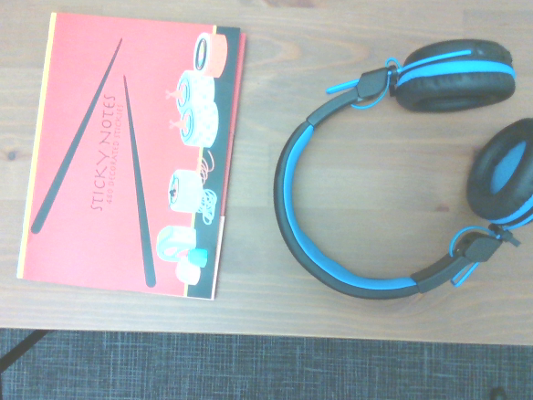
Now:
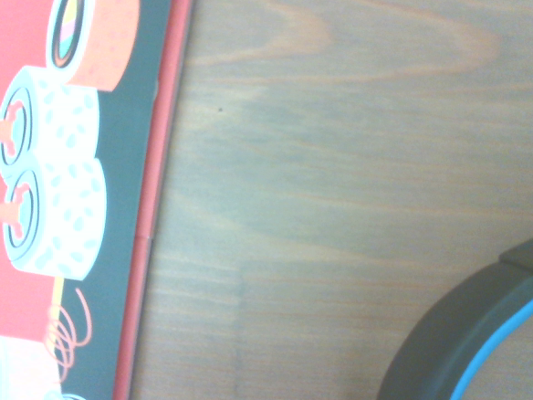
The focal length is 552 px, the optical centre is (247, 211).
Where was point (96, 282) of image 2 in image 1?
[215, 148]
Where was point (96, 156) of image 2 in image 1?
[214, 101]
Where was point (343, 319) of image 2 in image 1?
[310, 162]
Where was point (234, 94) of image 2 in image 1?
[264, 77]
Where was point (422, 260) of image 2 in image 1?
[340, 138]
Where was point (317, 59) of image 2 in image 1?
[296, 62]
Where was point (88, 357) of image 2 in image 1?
[213, 175]
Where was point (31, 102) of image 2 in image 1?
[189, 83]
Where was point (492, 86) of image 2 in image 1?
[365, 68]
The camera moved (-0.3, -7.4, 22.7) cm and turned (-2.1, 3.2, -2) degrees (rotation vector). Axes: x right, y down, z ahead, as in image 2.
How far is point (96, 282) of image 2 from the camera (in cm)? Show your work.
In image 1: (215, 148)
Lens distortion: small
Without the rotation = (215, 148) rotated by (2.1, -3.2, 2) degrees = (186, 125)
Disparity in y = 125 - 282 = -157 px
Pixels from centre = 125 - 211 = -86 px
Depth = (focal length * move down - pixels from centre * move ahead) / disparity = (552 * (-7.4) - (-86) * 22.7) / (-157) = (-4084.8 - (-1952.2)) / (-157) = -2132.6 / (-157) = 13.6 cm
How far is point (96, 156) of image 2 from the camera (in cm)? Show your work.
In image 1: (214, 101)
Lens distortion: small
Without the rotation = (214, 101) rotated by (2.1, -3.2, 2) degrees = (187, 78)
Disparity in x = 187 - 96 = 91 px
Pixels from centre = 187 - 247 = -60 px
Depth = (focal length * move right - pixels from centre * move ahead) / disparity = (552 * (-0.3) - (-60) * 22.7) / 91 = (-165.6 - (-1362)) / 91 = 1196.4 / 91 = 13.1 cm
